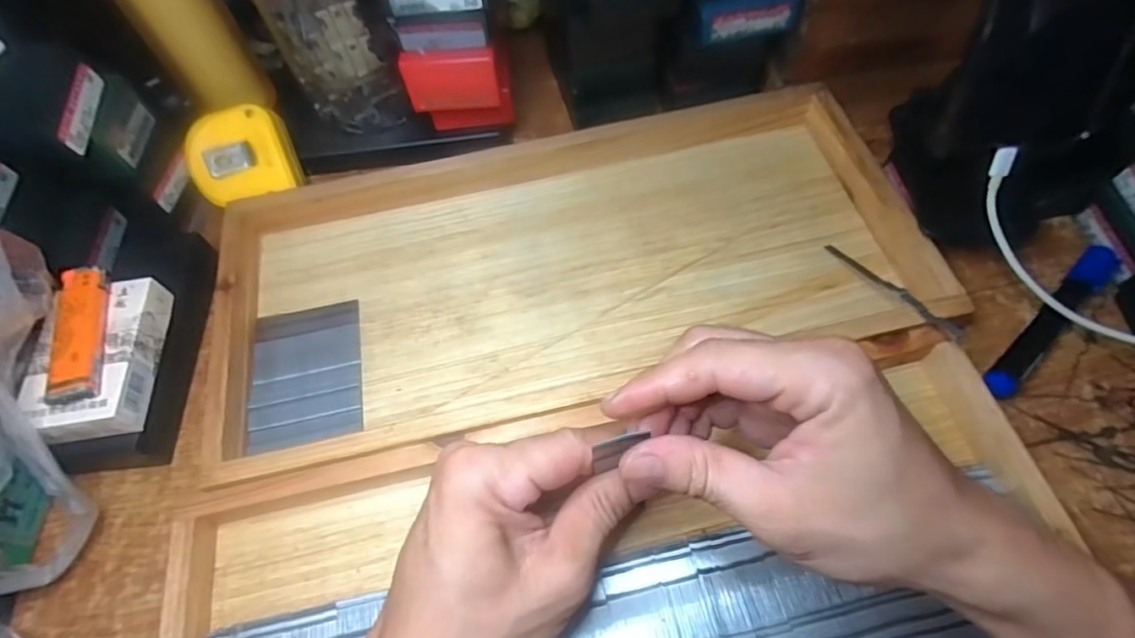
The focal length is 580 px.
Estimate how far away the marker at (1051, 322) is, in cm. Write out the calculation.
Opposite edges: (1112, 249), (990, 392)
True size across the view ~ 11.0 cm
Size in the image = sqrt((1112 - 990)**2 + (392 - 249)**2) = 188 px
Distance = focal length * true size / size in the image = 580 * 11.0 / 188 = 33.9 cm
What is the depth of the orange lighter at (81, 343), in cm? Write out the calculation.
Opposite edges: (83, 267), (70, 401)
True size across the view ~ 7.3 cm
Size in the image = sqrt((83 - 70)**2 + (401 - 267)**2) = 135 px
Distance = focal length * true size / size in the image = 580 * 7.3 / 135 = 31.4 cm
